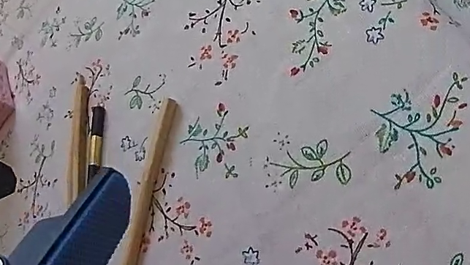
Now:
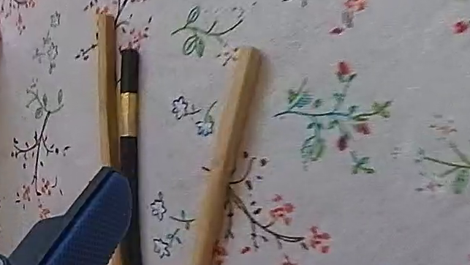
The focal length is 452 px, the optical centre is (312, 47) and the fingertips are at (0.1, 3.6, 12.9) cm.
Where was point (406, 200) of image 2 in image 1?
[258, 195]
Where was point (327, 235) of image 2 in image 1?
[210, 223]
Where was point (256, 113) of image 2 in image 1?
[170, 142]
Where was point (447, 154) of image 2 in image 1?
[284, 159]
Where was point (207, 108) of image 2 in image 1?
[141, 142]
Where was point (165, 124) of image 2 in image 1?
[117, 154]
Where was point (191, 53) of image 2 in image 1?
[134, 107]
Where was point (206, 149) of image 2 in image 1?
[139, 169]
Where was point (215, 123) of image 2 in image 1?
[146, 151]
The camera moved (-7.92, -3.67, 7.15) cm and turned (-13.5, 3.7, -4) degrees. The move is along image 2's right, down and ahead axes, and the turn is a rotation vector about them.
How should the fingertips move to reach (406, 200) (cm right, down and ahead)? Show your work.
Same point in image 1: (258, 195)
Lens distortion: large, but it has little effect on this depth
Corrected for the turn = (258, 195) rotated by (13.5, -3.7, 4) degrees = (225, 80)
Disparity in x = 225 − 406 = -181 px
Pixels from centre = 225 − 312 = -87 px
Depth = (focal length × move right − pixels from centre × move ahead) / disparity = (452 × (-7.92) − (-87) × 7.15) / (-181) = (-3579.84 − (-622.05)) / (-181) = -2957.79 / (-181) = 16.3 cm
Right of the camera ≈ 3.6 cm
Down from the camera ≈ 5.9 cm
From the fingertips = (right, down, depth) − fingertips = (3.6, 5.9, 16.3) − (0.1, 3.6, 12.9) = (3.5, 2.3, 3.4) cm
Would closing now pinch that exact spot? no
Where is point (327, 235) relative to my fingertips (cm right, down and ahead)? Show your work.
Same point in image 1: (210, 223)
Lens distortion: too large to triangulate
Depth by eye ≈ 16.2 cm
Right of the camera ≈ 0.6 cm
Down from the camera ≈ 7.2 cm
From the fingertips = (right, down, depth) − fingertips = (0.6, 7.2, 16.2) − (0.1, 3.6, 12.9) = (0.5, 3.6, 3.3) cm
Would closing now pinch that exact spot? no
